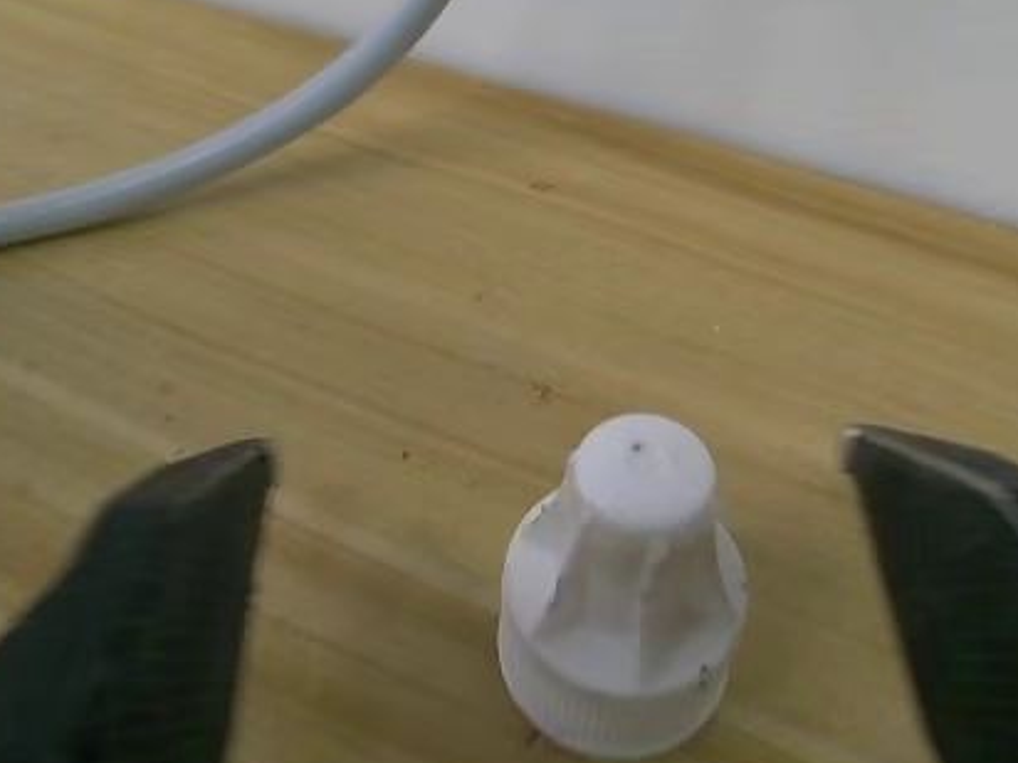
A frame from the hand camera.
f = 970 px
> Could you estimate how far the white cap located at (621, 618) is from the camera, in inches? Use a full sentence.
In this image, the depth of the white cap located at (621, 618) is roughly 3.8 in.
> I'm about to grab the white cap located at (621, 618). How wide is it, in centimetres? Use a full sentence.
The width across the white cap located at (621, 618) works out to 2.5 cm.
